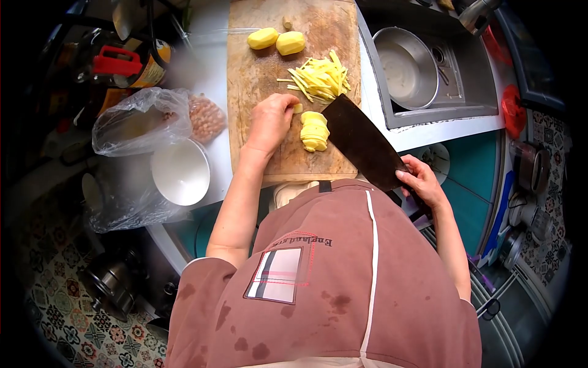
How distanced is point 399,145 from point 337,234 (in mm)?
360

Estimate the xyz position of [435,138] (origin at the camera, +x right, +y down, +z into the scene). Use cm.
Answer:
(41.4, -15.8, 39.9)

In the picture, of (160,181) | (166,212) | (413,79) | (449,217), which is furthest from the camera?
(413,79)

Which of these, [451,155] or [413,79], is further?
[451,155]

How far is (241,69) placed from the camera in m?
0.312

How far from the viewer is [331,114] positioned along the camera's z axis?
32.7 centimetres

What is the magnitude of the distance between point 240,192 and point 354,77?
1.057 feet

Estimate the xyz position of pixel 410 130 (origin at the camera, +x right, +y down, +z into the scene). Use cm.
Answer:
(31.2, -16.4, 39.1)

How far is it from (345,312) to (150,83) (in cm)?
46.7

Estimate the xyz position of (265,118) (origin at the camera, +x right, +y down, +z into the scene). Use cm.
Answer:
(-3.8, -11.8, 27.8)

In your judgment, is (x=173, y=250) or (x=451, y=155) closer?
(x=173, y=250)

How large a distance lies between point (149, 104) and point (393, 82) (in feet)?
2.329

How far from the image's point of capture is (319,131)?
0.345 metres

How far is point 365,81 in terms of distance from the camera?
35.0 centimetres

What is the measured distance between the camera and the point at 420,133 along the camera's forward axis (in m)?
0.393

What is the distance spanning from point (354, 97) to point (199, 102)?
33.8 centimetres

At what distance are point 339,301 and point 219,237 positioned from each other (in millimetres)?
235

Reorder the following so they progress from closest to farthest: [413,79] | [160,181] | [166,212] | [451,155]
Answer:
[160,181] < [166,212] < [413,79] < [451,155]

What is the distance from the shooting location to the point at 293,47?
10.72 inches

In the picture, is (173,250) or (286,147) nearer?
(286,147)

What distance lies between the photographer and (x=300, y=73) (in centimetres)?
30.8

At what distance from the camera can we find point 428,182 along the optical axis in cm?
28.6

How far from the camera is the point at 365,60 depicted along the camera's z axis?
32.6 cm
